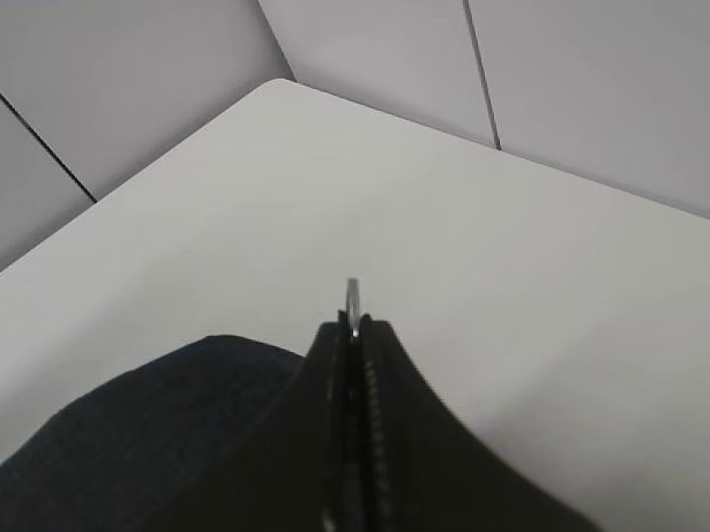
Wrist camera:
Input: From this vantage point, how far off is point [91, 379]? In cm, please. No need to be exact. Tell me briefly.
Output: Point [91, 379] sits 49 cm from the camera.
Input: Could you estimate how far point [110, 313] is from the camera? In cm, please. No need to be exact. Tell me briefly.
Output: Point [110, 313] is at a depth of 54 cm.
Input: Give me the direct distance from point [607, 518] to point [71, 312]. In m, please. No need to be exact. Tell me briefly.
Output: Taking depth into account, point [607, 518] and point [71, 312] are 0.50 m apart.
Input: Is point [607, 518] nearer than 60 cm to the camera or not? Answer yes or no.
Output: Yes
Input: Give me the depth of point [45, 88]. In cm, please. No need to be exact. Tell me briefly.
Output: Point [45, 88] appears at a camera distance of 64 cm.
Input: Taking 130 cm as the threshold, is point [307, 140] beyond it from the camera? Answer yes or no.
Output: No
